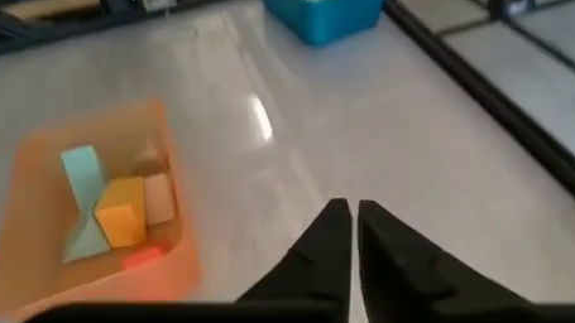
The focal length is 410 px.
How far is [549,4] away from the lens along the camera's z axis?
6.753 feet

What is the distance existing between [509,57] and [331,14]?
1.61 meters

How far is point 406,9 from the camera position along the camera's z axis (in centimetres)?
54.5

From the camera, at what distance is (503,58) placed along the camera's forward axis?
1.78 meters

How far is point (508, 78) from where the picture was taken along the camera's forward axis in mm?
1683

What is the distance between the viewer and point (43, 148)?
1.225 ft

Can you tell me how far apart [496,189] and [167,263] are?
0.27 meters

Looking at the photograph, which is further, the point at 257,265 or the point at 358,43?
the point at 358,43

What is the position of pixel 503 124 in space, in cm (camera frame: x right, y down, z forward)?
(21.3, -3.7, 39.5)

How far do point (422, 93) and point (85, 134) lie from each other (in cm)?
34.4

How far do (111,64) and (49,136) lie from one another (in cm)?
22.7

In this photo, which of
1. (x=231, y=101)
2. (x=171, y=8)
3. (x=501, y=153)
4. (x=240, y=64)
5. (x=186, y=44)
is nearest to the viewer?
(x=501, y=153)

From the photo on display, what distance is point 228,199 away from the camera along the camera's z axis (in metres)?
0.38

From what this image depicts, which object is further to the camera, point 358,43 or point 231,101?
point 358,43

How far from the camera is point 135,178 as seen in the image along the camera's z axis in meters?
0.37

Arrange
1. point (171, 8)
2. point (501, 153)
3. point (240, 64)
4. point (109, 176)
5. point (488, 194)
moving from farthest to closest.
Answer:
1. point (171, 8)
2. point (240, 64)
3. point (109, 176)
4. point (501, 153)
5. point (488, 194)

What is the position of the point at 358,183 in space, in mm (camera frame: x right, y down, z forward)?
(65, 20, 373)

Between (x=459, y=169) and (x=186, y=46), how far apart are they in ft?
1.33

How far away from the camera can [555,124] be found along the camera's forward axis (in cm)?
147.7

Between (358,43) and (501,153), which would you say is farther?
(358,43)

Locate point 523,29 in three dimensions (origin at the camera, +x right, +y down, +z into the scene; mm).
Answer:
(1148, -641, 1929)

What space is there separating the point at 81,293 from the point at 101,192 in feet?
0.46

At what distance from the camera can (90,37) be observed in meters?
0.64
